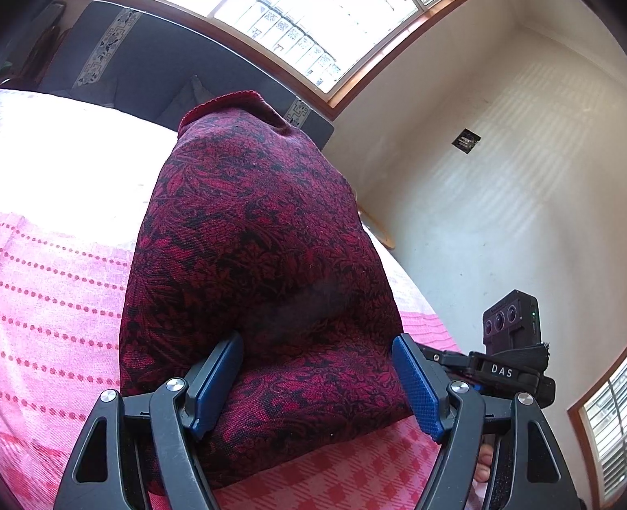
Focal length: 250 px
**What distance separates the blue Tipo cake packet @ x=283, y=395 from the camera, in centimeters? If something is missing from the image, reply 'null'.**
null

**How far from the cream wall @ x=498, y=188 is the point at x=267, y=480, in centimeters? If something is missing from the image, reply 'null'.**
178 cm

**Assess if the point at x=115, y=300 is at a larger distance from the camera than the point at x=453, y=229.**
No

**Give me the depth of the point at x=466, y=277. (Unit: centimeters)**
134 cm

